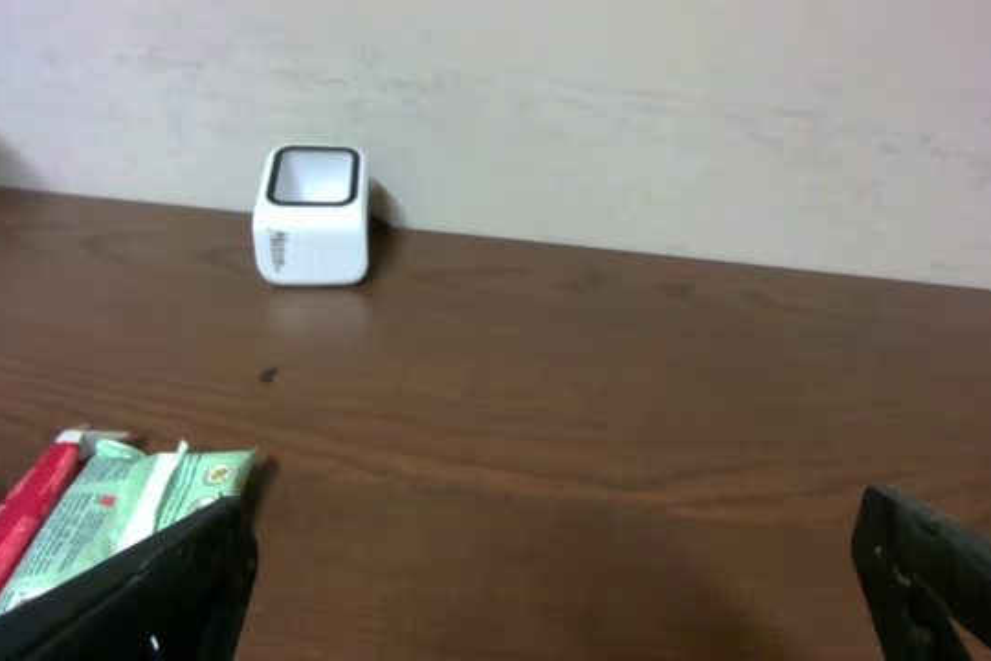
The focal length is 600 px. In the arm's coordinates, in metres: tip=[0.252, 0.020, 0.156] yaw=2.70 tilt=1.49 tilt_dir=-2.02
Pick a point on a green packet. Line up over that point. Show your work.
Green packet: pixel (138, 489)
Where the gripper would land: below the image
Offset right in the image ≈ -0.178 m
Offset up in the image ≈ 0.131 m
Image right, in the arm's axes = (cos(yaw), sin(yaw)) = (cos(2.70), sin(2.70)) = (-0.904, 0.427)
Image up, in the arm's axes = (-sin(yaw), cos(yaw)) = (-0.427, -0.904)
Move = offset right * image right + offset up * image up = -0.178 * (-0.904, 0.427) + 0.131 * (-0.427, -0.904) = (0.105, -0.194) m
Target = tip + move = (0.252, 0.020) + (0.105, -0.194) = (0.357, -0.174) m
Distance to move = sqrt(0.105^2 + (-0.194)^2) = 0.221 m
Already lined up (within 0.02 m)? 0.221 >= 0.02, so no
